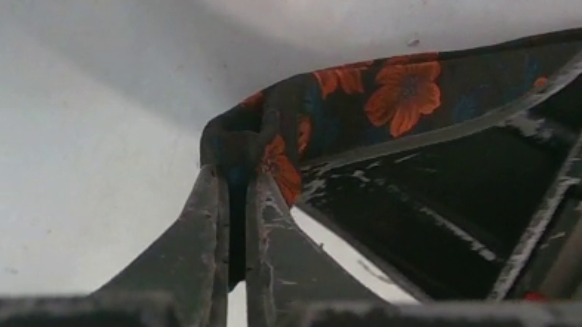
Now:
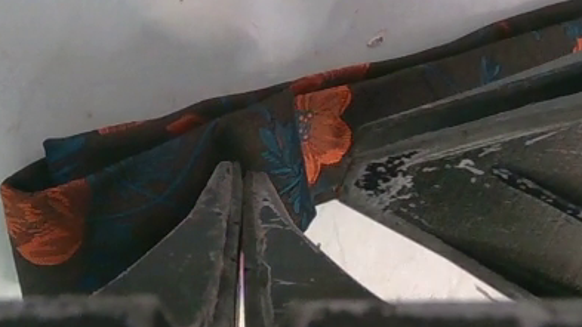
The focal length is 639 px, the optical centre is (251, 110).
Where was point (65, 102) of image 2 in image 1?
[213, 56]
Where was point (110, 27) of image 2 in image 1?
[241, 10]
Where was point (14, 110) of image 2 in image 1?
[183, 56]
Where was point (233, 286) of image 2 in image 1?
on the gripper
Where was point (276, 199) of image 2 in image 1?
on the gripper
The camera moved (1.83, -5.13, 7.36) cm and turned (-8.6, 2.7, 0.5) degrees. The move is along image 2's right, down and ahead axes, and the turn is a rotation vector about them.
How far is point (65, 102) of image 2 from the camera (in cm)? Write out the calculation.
Match in image 1: (213, 56)
Lens distortion: small
With the camera's turn undone = (213, 56) rotated by (8.6, -2.7, -0.5) degrees = (180, -43)
Shift in y = -43 - 102 = -145 px
Pixels from centre = -43 - 110 = -153 px
Depth = (focal length · move down - pixels from centre · move ahead) / shift = (639 · (-5.13) - (-153) · 7.36) / (-145) = (-3278.07 - (-1126.08)) / (-145) = -2151.99 / (-145) = 14.8 cm
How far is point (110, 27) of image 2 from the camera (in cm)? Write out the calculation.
Match in image 1: (241, 10)
Lens distortion: small
With the camera's turn undone = (241, 10) rotated by (8.6, -2.7, -0.5) degrees = (209, -91)
Shift in y = -91 - 27 = -118 px
Pixels from centre = -91 - 110 = -201 px
Depth = (focal length · move down - pixels from centre · move ahead) / shift = (639 · (-5.13) - (-201) · 7.36) / (-118) = (-3278.07 - (-1479.36)) / (-118) = -1798.71 / (-118) = 15.2 cm
